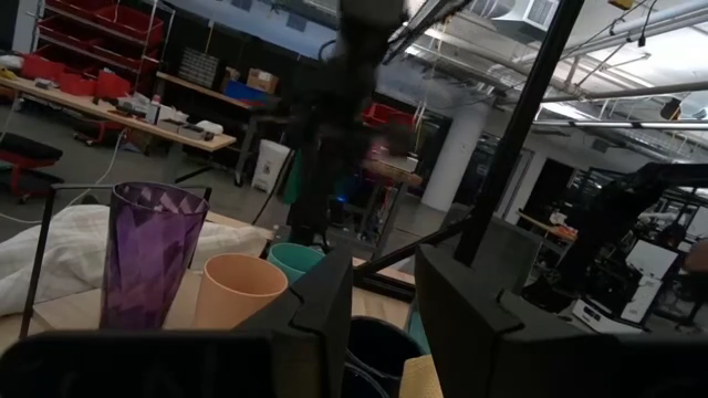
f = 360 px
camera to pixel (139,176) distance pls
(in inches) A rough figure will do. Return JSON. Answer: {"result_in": 143}
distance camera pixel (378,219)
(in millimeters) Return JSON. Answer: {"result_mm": 3825}
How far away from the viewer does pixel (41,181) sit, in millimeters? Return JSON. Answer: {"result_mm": 2643}
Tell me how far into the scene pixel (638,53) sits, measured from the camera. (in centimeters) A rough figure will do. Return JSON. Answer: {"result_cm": 388}
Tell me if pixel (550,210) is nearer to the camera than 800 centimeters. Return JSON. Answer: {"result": true}
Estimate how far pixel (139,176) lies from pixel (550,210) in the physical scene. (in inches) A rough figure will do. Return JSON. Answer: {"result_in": 220}
